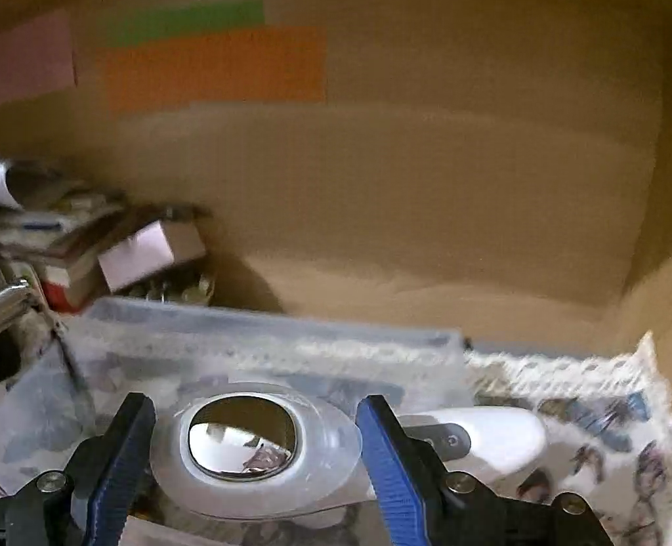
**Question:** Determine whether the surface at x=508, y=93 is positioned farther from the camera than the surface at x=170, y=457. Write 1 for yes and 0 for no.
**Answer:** 1

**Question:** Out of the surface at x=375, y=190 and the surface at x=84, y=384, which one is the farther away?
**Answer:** The surface at x=375, y=190

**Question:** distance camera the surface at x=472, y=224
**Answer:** About 13 inches

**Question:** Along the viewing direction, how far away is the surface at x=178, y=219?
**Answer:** About 13 inches

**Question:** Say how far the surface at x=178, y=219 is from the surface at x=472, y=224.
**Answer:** About 10 inches

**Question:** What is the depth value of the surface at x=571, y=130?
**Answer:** About 11 inches

